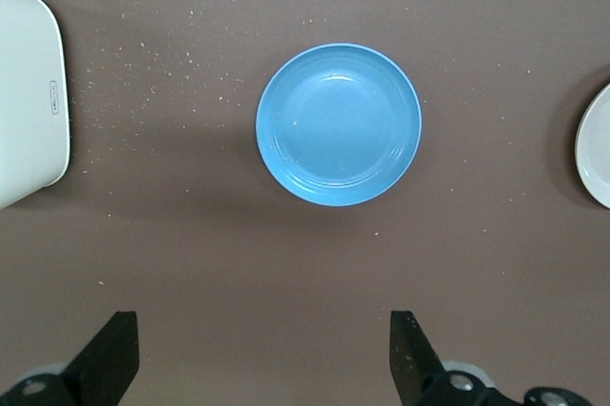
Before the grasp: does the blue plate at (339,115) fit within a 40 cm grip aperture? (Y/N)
Y.

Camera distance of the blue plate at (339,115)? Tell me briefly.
Roughly 52.8 cm.

